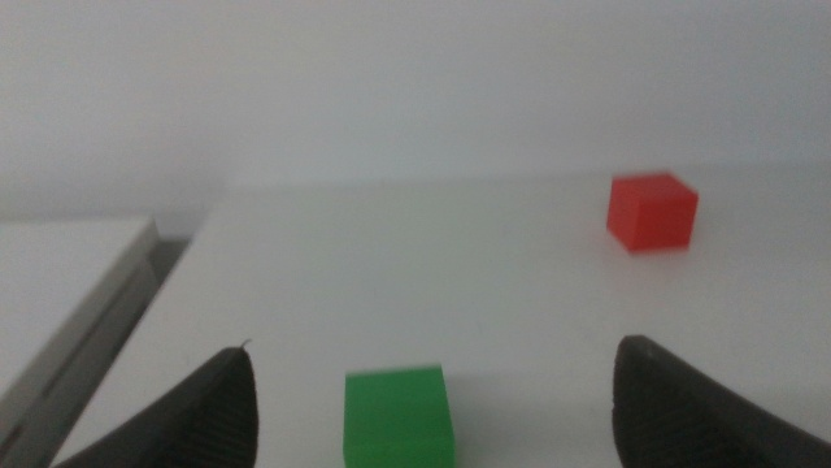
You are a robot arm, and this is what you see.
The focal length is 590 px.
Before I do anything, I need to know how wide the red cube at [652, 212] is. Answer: About 69 mm across.
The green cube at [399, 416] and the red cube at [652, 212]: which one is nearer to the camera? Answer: the green cube
